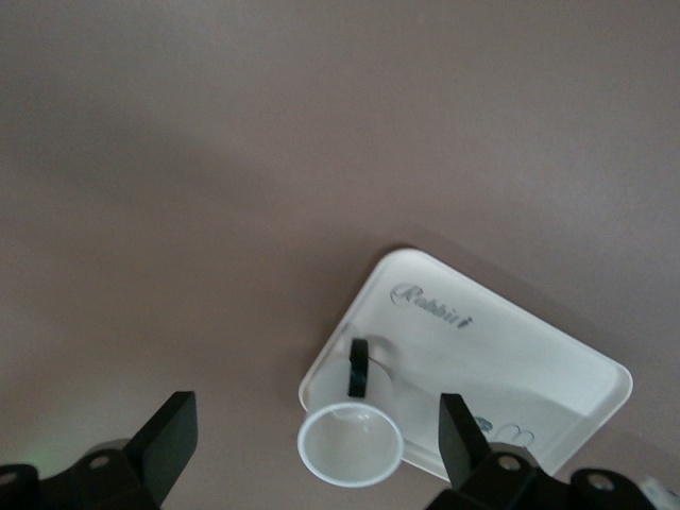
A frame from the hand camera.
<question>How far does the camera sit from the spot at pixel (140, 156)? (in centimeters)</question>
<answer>About 37.7 cm.</answer>
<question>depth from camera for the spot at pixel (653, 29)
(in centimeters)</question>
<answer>About 33.0 cm.</answer>
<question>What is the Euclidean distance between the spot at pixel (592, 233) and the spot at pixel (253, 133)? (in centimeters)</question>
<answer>About 32.8 cm.</answer>
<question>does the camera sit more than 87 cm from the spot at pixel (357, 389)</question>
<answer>No.</answer>
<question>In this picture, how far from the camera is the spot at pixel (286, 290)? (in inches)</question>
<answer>About 16.4 in.</answer>
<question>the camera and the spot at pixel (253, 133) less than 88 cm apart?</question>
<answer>Yes.</answer>
